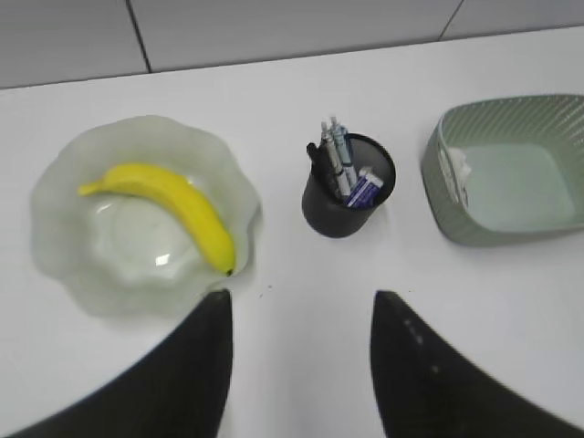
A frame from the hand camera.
> What depth does the camera see the yellow banana @ (173, 205) at, in cm?
Around 47 cm
> Give me the depth of the blue-and-white eraser @ (364, 189). [cm]
Around 45 cm
> Of the two, the spot at (433, 422) and the pale-green wavy plate @ (65, 264), which is closest to the camera?
The spot at (433, 422)
> what depth is the spot at (265, 269) at
[cm]
Around 49 cm
> How far off is the pale-green wavy plate @ (65, 264) from the blue-and-white eraser @ (364, 189), in cm?
Around 30 cm
> Work out how far the spot at (119, 307) is from the camera's viewpoint. [cm]
Around 44 cm
> For this image, determine the depth of the spot at (178, 205). [cm]
Around 47 cm
